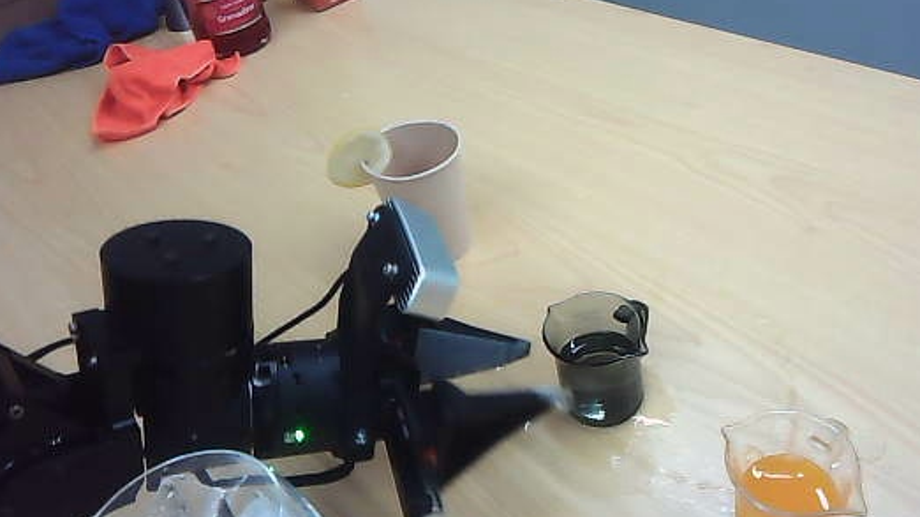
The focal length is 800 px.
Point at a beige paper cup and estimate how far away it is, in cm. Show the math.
Pixel: (422, 180)
Edge pixels: (381, 196), (465, 186)
Apparent span = √((465 − 381)² + (196 − 186)²) = 85 px
Physical span ≈ 6.0 cm
Depth = focal length × physical span ÷ apparent span = 800 × 6.0 ÷ 85 = 56.5 cm
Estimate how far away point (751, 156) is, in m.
0.663
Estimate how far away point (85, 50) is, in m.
0.993
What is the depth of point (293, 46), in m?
0.962
